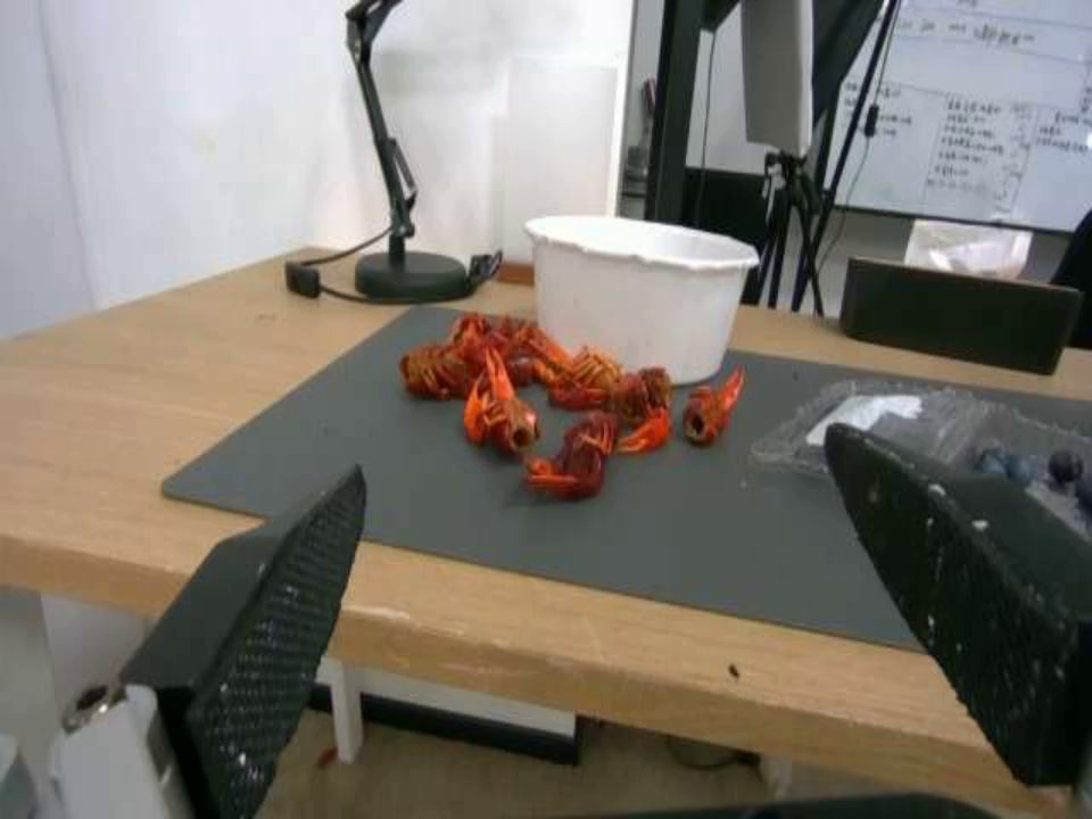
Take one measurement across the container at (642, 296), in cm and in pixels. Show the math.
Actual size ≈ 18.2 cm
Opposite edges: (535, 274), (734, 316)
Apparent size = √((734 - 535)² + (316 - 274)²) = 203 px
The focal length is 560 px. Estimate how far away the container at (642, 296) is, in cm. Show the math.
Distance = focal length · actual size / apparent size = 560 · 18.2 / 203 = 50.2 cm
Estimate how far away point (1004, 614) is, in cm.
7.5
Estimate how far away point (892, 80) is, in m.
2.163
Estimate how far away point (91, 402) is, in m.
0.389
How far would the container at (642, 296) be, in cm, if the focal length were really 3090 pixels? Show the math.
Distance = focal length · actual size / apparent size = 3090 · 18.2 / 203 = 277.0 cm
